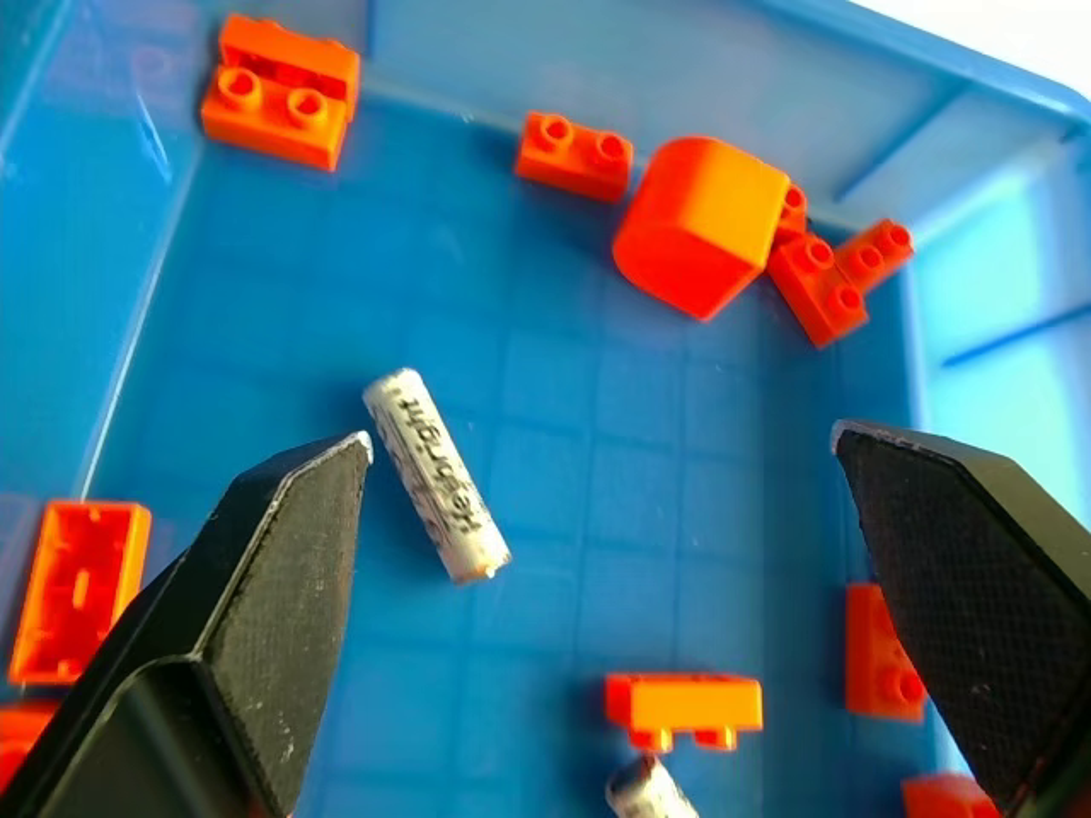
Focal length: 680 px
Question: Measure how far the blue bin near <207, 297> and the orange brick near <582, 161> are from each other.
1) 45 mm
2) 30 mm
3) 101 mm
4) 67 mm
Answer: 3

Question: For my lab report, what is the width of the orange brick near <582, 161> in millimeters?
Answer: 17 mm

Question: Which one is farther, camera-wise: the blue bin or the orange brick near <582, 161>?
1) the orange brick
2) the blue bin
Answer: 1

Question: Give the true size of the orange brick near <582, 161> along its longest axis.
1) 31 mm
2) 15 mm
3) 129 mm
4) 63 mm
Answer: 1

